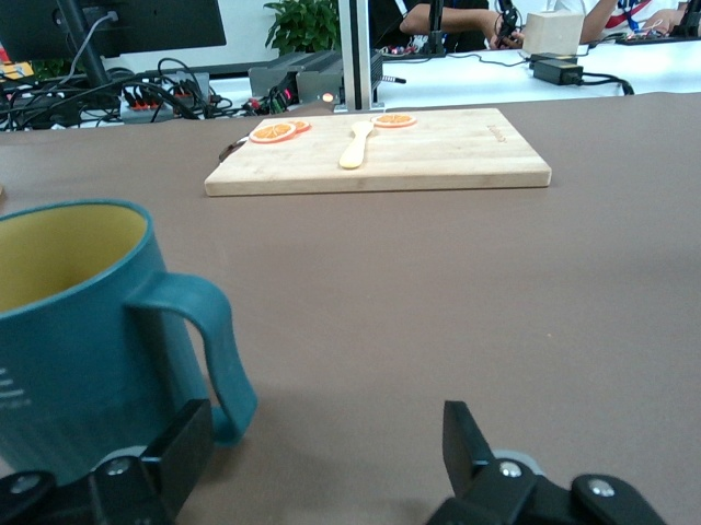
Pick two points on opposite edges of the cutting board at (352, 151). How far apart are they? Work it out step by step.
Physical size: about 32.2 cm
Edges: (230, 155), (530, 147)
Size in the image = sqrt((530 - 230)^2 + (155 - 147)^2) = 300 px
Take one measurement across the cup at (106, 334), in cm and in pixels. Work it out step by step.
Physical size: about 10.1 cm
Edges: (76, 201), (132, 445)
Size in the image = sqrt((132 - 76)^2 + (445 - 201)^2) = 250 px
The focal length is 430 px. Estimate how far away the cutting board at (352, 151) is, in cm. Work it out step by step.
Depth = focal length * physical size / size in the image = 430 * 32.2 / 300 = 46.2 cm
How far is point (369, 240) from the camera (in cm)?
32.9
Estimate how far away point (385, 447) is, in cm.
17.9
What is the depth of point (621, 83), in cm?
68.3
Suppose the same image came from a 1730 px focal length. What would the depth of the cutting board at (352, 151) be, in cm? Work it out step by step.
Depth = focal length * physical size / size in the image = 1730 * 32.2 / 300 = 185.7 cm
